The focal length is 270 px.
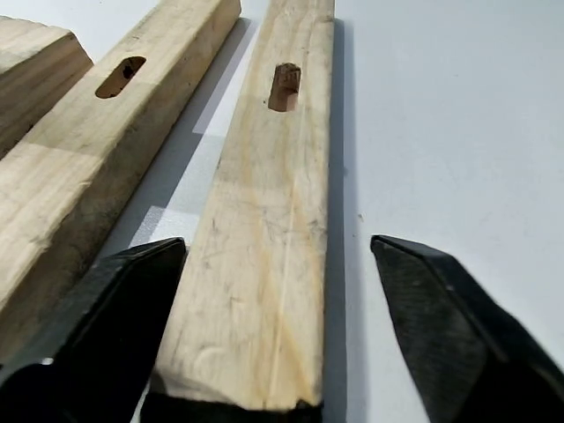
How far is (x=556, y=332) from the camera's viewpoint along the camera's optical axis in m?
0.081

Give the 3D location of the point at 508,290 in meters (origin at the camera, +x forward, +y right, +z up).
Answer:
(0.089, 0.077, -0.021)

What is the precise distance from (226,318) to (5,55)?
0.508 feet

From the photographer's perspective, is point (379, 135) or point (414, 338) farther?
point (379, 135)

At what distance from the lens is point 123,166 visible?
97 mm

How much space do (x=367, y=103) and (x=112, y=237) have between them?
131 mm

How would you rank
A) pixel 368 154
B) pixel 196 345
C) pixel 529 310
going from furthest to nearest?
1. pixel 368 154
2. pixel 529 310
3. pixel 196 345

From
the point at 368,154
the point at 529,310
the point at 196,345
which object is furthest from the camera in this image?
the point at 368,154

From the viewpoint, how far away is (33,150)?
0.289ft

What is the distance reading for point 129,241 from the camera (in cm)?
10.2

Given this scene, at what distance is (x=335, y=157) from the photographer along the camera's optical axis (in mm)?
120

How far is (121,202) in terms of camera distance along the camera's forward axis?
103mm

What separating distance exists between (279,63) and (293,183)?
2.63 inches

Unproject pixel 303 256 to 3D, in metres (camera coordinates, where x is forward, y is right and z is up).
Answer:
(0.073, 0.007, -0.008)

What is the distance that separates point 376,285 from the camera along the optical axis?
9.2cm

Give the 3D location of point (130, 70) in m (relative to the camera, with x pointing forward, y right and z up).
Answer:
(0.117, -0.065, 0.069)

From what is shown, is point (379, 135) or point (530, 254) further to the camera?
point (379, 135)

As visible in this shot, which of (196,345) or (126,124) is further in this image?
(126,124)

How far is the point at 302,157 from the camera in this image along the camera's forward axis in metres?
0.092

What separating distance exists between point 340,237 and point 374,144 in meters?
0.051

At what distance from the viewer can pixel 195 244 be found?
76 millimetres

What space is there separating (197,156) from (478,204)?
0.391ft

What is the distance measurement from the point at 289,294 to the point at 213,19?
0.154m
